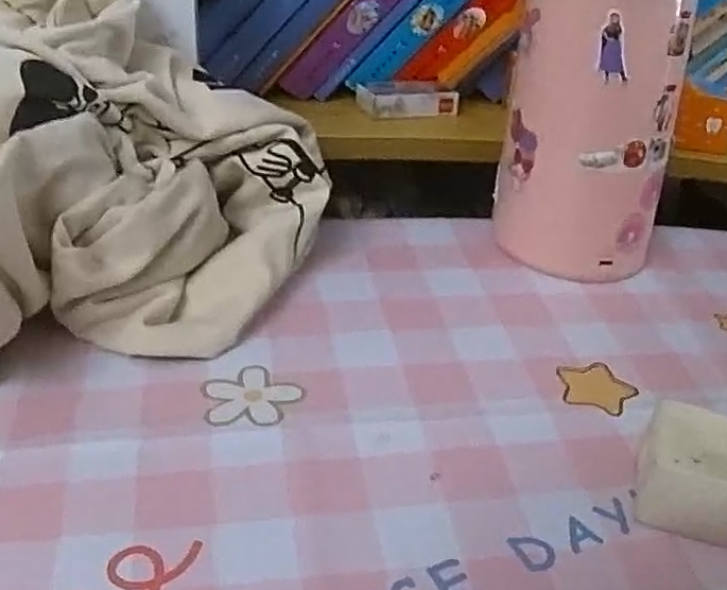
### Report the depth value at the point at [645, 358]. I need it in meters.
0.347 m

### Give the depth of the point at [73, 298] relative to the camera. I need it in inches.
12.7 in

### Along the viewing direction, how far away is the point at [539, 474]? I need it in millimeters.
278 mm

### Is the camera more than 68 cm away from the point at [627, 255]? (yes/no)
No

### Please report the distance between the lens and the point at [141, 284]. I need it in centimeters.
33.4 cm

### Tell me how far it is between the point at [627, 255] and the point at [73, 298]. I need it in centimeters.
27.0 cm

